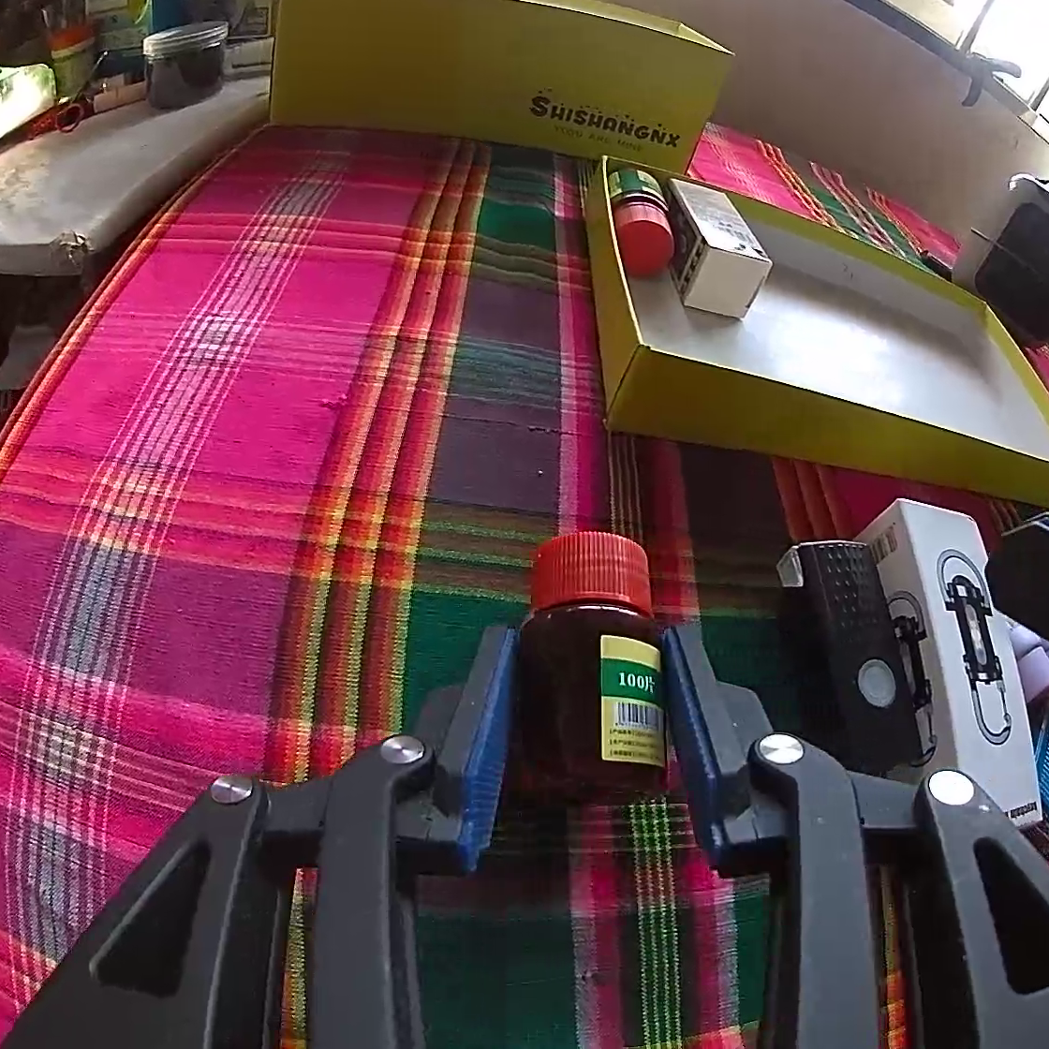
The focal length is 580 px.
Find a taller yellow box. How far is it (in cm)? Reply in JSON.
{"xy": [370, 49], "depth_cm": 23.7}
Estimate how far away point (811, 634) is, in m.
0.14
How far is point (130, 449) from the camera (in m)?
0.13
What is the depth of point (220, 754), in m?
0.10
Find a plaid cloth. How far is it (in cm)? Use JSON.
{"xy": [256, 513], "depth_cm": 13.2}
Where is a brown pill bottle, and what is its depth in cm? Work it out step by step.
Position in the image: (588, 636)
Edge pixels: (517, 668), (660, 663)
Apparent size = √((660 - 517)² + (668 - 663)²) = 143 px
Physical size ≈ 2.8 cm
Depth = focal length · physical size / apparent size = 580 · 2.8 / 143 = 11.4 cm
